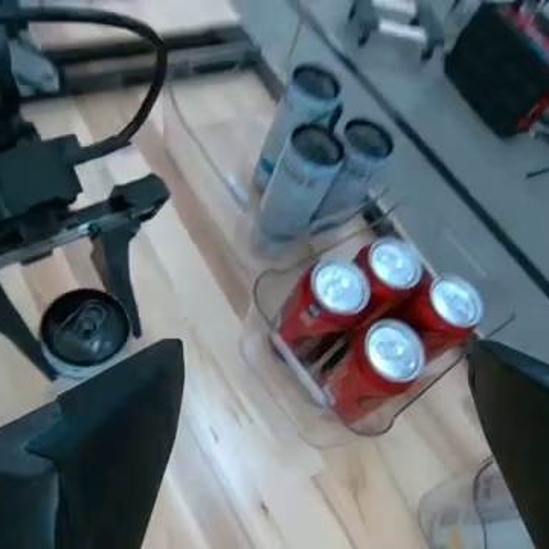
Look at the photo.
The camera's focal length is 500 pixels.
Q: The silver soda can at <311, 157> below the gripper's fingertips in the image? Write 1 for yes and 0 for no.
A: 0.
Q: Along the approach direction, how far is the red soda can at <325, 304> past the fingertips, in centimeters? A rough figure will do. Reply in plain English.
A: The approach depth from the fingertips to the red soda can at <325, 304> is about 28 cm.
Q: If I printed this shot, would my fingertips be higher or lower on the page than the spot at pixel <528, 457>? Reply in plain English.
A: In the shot, the fingertips appear higher than the spot at pixel <528, 457>.
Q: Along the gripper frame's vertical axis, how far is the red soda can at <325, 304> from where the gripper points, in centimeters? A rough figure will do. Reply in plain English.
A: The up/down move of the end effector in its own frame that lines it up with the red soda can at <325, 304> is 11 cm down.
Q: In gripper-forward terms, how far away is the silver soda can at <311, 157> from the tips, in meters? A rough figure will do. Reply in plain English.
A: The approach depth from the fingertips to the silver soda can at <311, 157> is about 0.37 m.
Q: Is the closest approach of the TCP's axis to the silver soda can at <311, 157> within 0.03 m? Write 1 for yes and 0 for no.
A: 1
